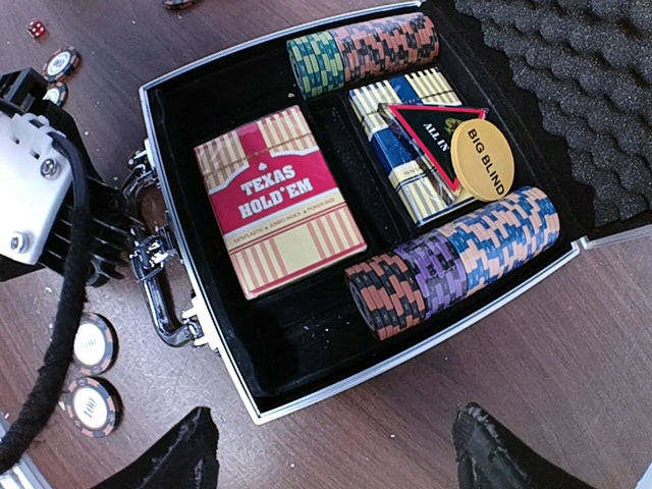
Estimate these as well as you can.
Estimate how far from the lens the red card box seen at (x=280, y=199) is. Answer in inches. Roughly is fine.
Around 7 in.
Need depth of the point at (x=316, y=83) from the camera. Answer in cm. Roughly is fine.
The point at (x=316, y=83) sits about 19 cm away.
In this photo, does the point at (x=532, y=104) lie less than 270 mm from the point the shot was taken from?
yes
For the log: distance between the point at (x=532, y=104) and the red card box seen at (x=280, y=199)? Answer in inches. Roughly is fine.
I get 6 in.
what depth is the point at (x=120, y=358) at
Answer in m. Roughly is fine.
Looks like 0.18 m.
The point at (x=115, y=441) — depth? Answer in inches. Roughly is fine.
I'd say 6 in.
